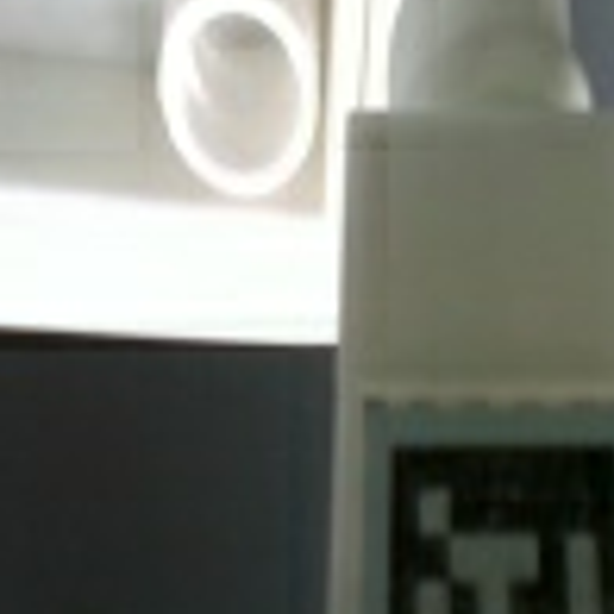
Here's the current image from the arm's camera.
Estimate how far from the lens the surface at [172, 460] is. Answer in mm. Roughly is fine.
About 316 millimetres from the camera.
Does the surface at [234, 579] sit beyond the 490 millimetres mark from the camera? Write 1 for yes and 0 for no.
0
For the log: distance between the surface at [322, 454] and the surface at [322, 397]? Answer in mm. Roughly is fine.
~16 millimetres
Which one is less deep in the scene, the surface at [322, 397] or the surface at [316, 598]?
Looks like the surface at [322, 397].
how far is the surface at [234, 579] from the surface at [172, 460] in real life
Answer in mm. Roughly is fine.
Roughly 42 millimetres in a straight line.
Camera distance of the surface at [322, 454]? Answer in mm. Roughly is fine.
It's 314 millimetres away.
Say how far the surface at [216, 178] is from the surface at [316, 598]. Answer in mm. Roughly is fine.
Straight line: 147 millimetres.
